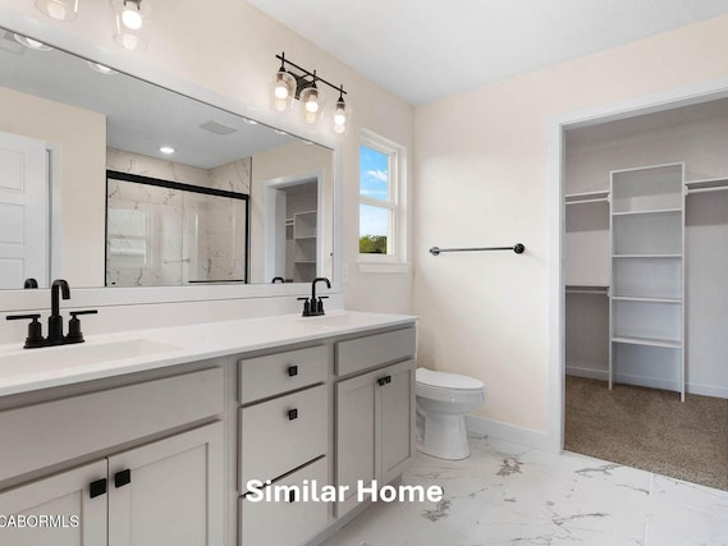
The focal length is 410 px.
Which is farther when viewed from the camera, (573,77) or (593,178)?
(593,178)

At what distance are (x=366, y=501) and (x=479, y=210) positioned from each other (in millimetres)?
1976

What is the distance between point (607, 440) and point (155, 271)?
2895mm

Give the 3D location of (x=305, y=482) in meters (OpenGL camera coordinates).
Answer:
(-0.22, -0.77, -1.48)

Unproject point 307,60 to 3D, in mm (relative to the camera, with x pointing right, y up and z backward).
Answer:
(-320, 1191, -2261)

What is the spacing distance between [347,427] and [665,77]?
2.47 meters

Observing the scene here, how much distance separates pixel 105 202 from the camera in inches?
57.1

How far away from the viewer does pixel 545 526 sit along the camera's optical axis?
1817 millimetres

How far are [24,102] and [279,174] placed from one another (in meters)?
1.06

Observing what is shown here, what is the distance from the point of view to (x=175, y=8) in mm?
1645

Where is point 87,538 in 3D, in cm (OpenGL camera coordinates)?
(-65, -62, -92)

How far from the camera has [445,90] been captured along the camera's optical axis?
2.90 meters

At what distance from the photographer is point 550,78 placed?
261 centimetres

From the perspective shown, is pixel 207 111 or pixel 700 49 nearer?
pixel 207 111

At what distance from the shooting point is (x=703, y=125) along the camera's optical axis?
3.60m

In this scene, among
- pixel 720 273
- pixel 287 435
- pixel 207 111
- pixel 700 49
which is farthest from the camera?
pixel 720 273

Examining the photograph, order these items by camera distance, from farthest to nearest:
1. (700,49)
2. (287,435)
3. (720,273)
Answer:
(720,273) > (700,49) > (287,435)

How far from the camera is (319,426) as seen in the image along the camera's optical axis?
154cm

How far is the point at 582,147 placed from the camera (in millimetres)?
4152

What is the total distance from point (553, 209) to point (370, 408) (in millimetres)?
1696

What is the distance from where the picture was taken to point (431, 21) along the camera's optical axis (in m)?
2.10

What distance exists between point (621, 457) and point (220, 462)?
241 cm

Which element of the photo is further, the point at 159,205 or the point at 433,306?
the point at 433,306
